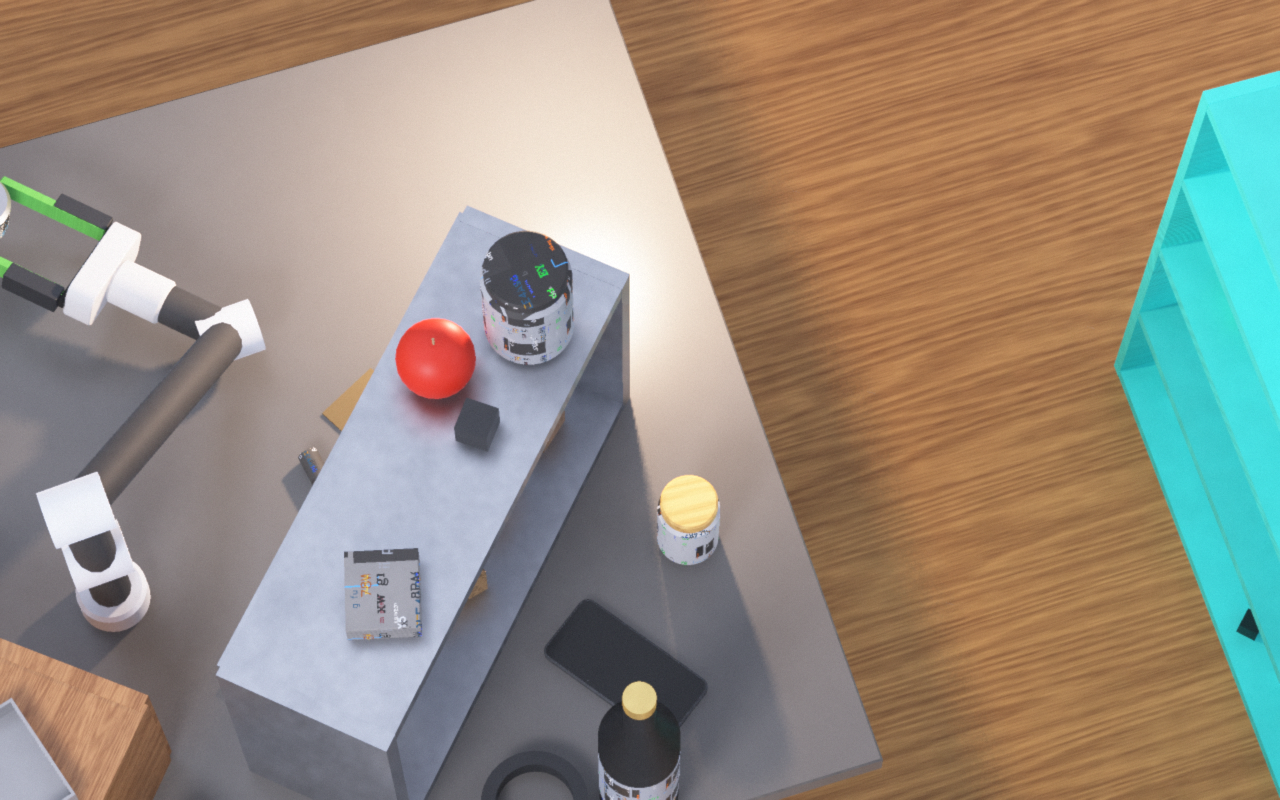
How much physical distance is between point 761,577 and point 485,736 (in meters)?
0.32

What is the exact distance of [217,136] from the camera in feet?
11.75

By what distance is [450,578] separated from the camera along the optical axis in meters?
3.08

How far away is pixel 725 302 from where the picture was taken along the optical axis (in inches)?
173.67

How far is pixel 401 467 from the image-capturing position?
3.12 metres

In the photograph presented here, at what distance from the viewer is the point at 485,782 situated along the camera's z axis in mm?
3284

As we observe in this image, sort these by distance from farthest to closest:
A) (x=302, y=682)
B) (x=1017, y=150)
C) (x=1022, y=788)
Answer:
1. (x=1017, y=150)
2. (x=1022, y=788)
3. (x=302, y=682)

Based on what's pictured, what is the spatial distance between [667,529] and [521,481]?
254 millimetres

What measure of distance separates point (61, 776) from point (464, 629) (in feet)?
1.46

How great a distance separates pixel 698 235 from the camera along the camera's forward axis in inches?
175.13

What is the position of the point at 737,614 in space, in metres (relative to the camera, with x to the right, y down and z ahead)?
(0.096, 0.211, 3.376)

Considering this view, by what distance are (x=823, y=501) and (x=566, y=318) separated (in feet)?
4.10

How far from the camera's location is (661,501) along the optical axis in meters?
3.31

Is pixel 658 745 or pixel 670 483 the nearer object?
pixel 658 745

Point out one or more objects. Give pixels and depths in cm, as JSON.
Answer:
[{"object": "block", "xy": [477, 424], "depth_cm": 310.2}, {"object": "box", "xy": [382, 594], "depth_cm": 304.4}]

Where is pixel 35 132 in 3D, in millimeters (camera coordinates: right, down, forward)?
(-794, -351, 4504)

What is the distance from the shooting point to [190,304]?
134.34 inches

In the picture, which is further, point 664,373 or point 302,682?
point 664,373
